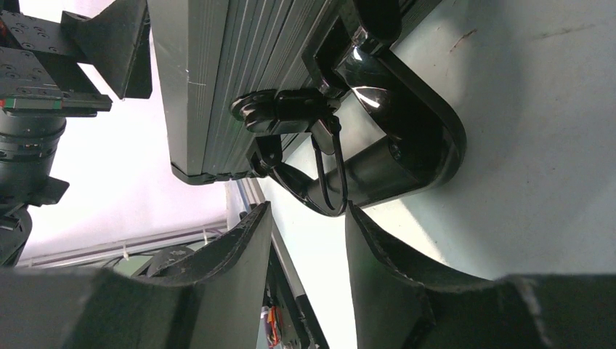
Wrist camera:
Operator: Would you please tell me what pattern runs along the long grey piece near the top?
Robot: It has parallel ridges running along its length.
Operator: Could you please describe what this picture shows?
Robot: Two dark gripper fingers point towards a glossy black curved fixture with a thin black loop, next to a long grey ribbed piece and a pale surface.
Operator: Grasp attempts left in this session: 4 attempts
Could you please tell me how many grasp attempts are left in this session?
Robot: There are 4 attempts left.
Operator: What direction, left or right, puts the gripper in line with the point at [283, 109]?
Robot: Left.
Operator: What's the approach distance from the fingertips to the point at [283, 109], in cm? No need to be exact. Say it as you would aloud.
Robot: Three centimetres.
